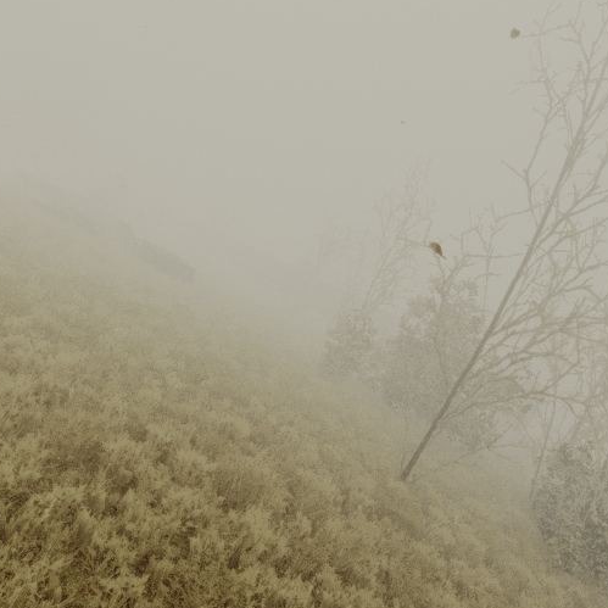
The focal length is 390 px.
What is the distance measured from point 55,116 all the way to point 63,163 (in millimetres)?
6454

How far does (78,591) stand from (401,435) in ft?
41.1

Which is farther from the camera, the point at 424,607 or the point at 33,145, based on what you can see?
the point at 33,145

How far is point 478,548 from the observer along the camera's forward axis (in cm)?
878

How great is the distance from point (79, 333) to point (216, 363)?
4.09 metres

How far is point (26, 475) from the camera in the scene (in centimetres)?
417

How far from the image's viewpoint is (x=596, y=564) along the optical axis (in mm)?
10673

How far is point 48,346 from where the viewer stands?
23.9ft

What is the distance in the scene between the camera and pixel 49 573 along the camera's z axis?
365cm

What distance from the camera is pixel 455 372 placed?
56.3 ft

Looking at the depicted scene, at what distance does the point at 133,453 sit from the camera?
5745 millimetres

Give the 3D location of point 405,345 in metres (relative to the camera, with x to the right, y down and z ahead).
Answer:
(4.72, 1.98, 19.07)

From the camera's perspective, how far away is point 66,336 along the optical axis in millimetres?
8595

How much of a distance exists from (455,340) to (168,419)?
13174 millimetres

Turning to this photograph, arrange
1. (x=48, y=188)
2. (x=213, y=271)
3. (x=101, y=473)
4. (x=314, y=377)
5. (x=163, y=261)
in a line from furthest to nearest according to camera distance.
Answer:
(x=213, y=271) > (x=48, y=188) > (x=163, y=261) > (x=314, y=377) > (x=101, y=473)

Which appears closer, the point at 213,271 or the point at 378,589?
the point at 378,589

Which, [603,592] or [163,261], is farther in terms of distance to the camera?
[163,261]

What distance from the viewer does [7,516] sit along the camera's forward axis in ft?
13.7

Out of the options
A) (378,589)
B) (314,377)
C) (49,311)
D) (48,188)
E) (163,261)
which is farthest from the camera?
(48,188)
